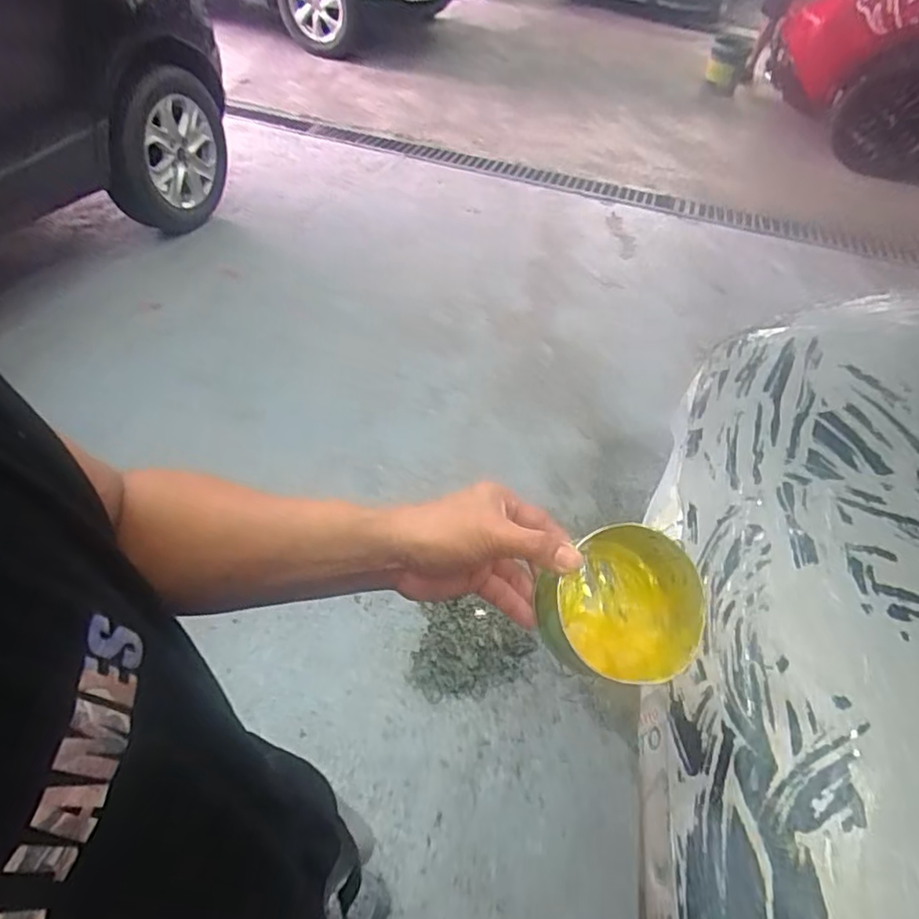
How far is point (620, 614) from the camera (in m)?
0.385
